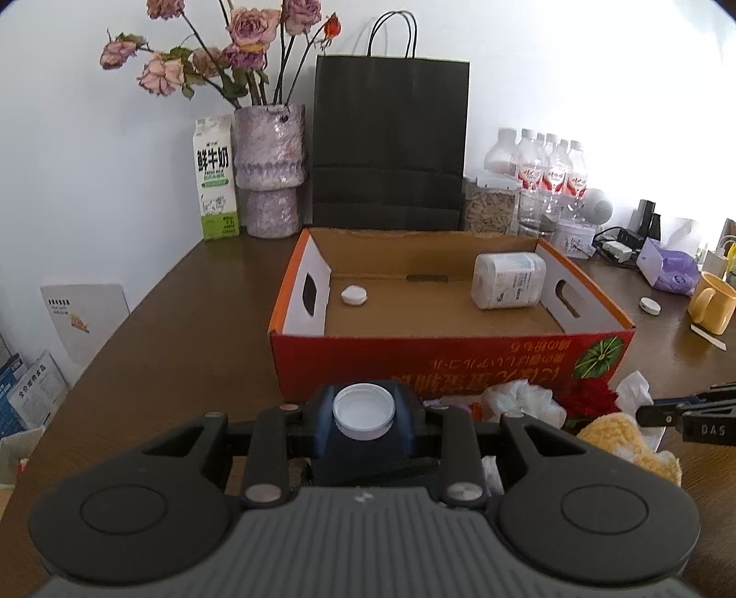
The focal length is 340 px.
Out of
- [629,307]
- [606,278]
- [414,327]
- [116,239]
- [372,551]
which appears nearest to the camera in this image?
[372,551]

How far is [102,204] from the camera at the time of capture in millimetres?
654

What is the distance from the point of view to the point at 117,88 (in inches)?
20.05

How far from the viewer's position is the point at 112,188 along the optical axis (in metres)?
0.637

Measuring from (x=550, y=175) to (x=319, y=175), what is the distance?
45.8 centimetres

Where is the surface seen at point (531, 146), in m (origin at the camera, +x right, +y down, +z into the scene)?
(0.334, -0.325, 0.575)

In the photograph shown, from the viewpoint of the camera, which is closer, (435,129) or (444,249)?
(444,249)

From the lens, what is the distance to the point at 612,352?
261 millimetres

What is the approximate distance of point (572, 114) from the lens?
0.549 m

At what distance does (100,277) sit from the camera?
76.5 cm

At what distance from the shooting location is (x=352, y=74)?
46.4 cm

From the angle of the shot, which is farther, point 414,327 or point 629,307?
point 629,307

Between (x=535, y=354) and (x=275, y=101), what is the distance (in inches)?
20.45

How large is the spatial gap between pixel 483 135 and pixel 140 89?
75.4cm

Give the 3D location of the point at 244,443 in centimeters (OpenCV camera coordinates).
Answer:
(-3.5, 3.9, 9.0)

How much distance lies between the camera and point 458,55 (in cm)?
51.1

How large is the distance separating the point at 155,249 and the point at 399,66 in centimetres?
67.7

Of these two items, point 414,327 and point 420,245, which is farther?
point 420,245

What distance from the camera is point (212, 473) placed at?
0.071 meters

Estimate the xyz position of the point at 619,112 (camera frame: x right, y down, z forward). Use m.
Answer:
(0.585, -0.450, 0.527)

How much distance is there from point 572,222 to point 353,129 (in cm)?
45.5

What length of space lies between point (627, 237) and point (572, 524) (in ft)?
2.834

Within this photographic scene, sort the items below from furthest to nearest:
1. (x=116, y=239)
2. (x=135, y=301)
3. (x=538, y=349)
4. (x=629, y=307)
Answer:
1. (x=135, y=301)
2. (x=116, y=239)
3. (x=629, y=307)
4. (x=538, y=349)
